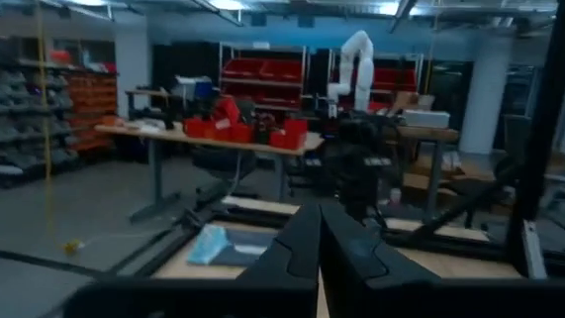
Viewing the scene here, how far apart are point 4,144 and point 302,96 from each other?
362.3cm

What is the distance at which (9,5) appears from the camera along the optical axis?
4.392m

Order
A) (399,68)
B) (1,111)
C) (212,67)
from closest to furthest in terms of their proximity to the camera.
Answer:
(1,111)
(399,68)
(212,67)

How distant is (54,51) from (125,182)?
2075 millimetres

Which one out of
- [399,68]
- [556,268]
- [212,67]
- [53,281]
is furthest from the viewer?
[212,67]

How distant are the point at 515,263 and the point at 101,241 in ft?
8.867

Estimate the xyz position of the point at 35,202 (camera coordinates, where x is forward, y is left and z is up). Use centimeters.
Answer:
(315.0, 239.3, -42.2)

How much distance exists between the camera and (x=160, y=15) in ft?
17.145

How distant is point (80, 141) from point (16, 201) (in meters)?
1.329

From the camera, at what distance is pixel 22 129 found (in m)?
3.770

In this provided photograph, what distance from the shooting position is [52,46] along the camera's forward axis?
4.660m

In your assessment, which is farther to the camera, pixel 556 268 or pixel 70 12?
pixel 70 12

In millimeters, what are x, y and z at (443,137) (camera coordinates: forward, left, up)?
(2268, -1165, 157)

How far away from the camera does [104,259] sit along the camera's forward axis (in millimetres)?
2291

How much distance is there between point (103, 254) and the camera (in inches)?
92.39

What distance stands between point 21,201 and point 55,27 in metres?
2.972

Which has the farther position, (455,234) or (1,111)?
(1,111)

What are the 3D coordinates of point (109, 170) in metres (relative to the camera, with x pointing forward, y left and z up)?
(4.321, 2.299, -0.158)

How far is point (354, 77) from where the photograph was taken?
8.058ft

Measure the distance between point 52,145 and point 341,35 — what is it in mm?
4261

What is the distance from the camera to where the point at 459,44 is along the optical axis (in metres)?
4.815

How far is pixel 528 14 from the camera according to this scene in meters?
4.600

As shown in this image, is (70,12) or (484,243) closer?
(484,243)
